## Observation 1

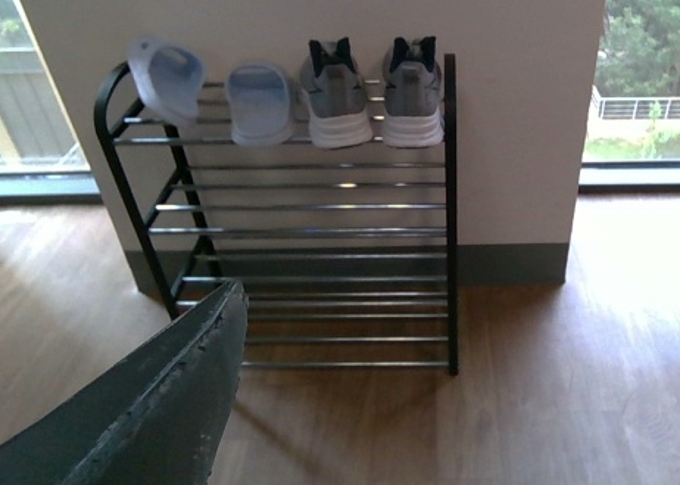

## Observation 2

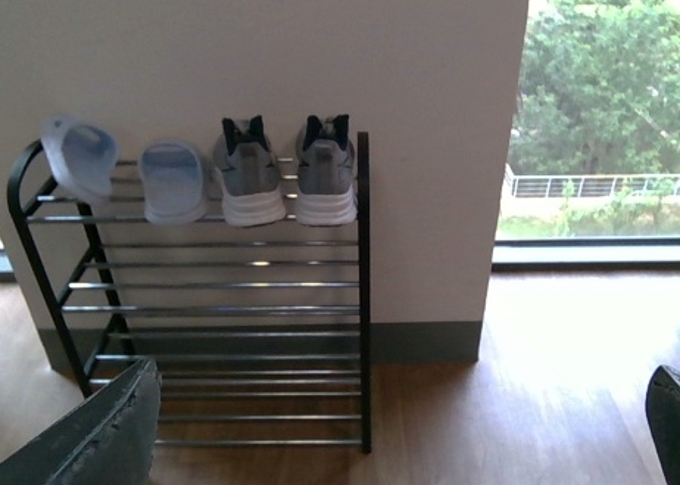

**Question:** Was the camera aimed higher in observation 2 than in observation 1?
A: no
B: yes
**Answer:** B: yes

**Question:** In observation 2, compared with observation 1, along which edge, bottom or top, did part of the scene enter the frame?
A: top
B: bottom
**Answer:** A: top

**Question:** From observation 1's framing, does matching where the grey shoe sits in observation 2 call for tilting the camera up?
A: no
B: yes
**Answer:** B: yes

